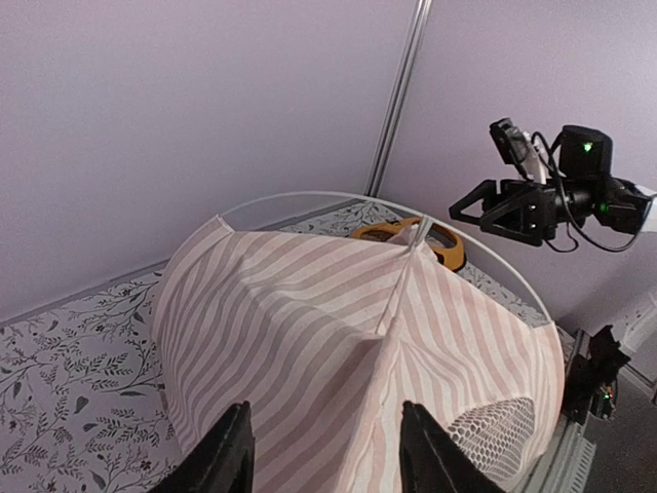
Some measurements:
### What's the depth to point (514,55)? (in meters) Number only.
0.667

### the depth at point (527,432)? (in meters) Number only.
0.242

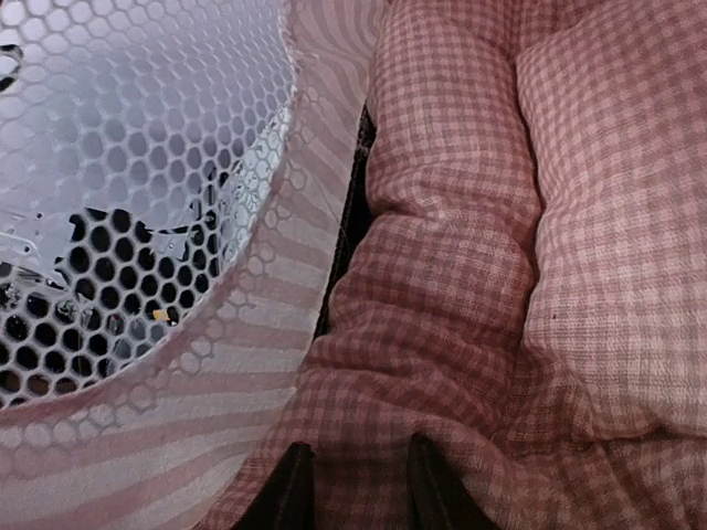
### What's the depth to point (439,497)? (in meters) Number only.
0.068

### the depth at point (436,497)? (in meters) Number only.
0.068

